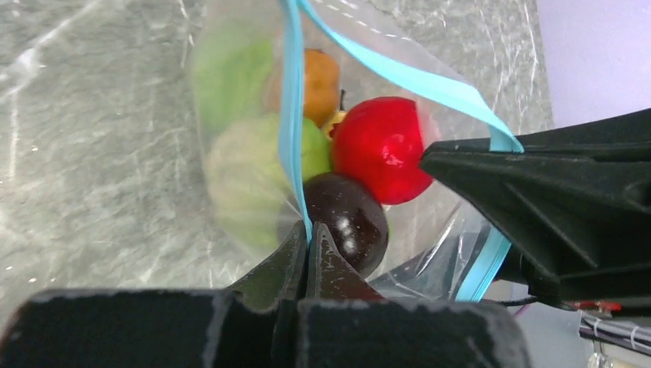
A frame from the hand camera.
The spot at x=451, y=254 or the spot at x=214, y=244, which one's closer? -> The spot at x=214, y=244, I think.
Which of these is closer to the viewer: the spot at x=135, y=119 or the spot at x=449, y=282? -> Going with the spot at x=135, y=119.
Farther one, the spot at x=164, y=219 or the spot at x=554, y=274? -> The spot at x=164, y=219, I'd say.
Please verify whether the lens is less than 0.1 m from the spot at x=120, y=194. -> No
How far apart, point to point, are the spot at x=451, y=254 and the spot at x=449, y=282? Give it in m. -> Around 0.036 m, point to point.
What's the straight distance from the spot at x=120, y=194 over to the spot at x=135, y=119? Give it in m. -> roughly 0.059 m
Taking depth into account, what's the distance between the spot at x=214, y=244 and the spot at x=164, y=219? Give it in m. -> Roughly 0.046 m in a straight line.
